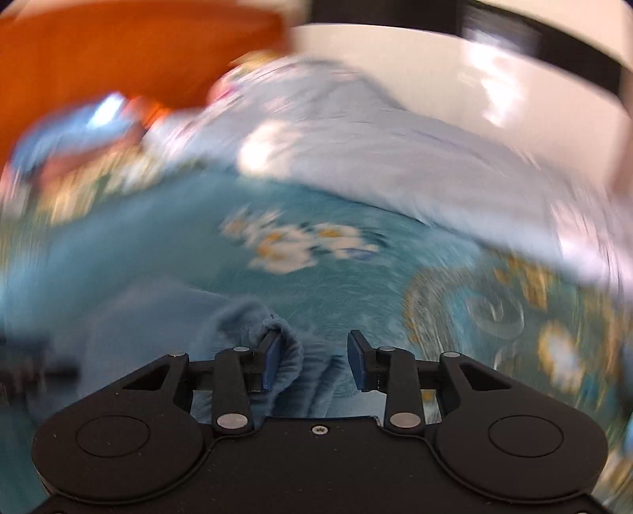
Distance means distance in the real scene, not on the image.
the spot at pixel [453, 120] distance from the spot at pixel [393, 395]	1714 mm
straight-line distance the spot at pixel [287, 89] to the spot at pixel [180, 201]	673 mm
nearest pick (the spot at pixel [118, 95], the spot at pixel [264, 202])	the spot at pixel [264, 202]
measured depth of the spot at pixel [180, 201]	463 mm
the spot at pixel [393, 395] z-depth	67 mm
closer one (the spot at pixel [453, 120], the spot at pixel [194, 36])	the spot at pixel [194, 36]
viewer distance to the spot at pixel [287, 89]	893 mm
